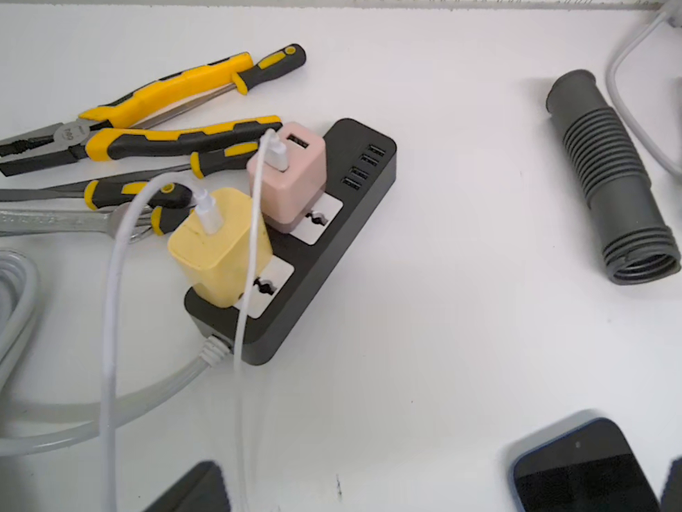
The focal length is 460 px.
### Please tell me whether point <553, 77> or point <473, 322> is farther from the camera. Return JSON.
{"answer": "point <553, 77>"}

### distance from camera to point <336, 314> in millimetres? A rough figure will do. Return JSON.
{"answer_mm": 299}

### Point <129, 131>: how much farther than point <214, 391> in millimetres? A rough figure will do. Return JSON.
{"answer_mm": 69}

### Compute the norm of the vector from point <395, 309> to point <134, 51>. Measure in millimetres. A rough figure will do. Return JSON.
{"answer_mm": 301}

### Next, the distance between point <214, 391> and point <553, 77>. Measure in millimetres. A rough figure will do. Return JSON.
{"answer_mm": 359}

### How distant is point <336, 314> from point <129, 131> in millimetres? A rough figure will do. Return JSON.
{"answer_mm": 186}

### Give the depth of point <395, 309> relative to the camera. Measure in millimetres. A rough figure will do. Return JSON.
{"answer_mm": 297}

### Quick one: depth of point <134, 51> in millimetres? A rough figure will do. Return JSON.
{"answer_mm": 420}

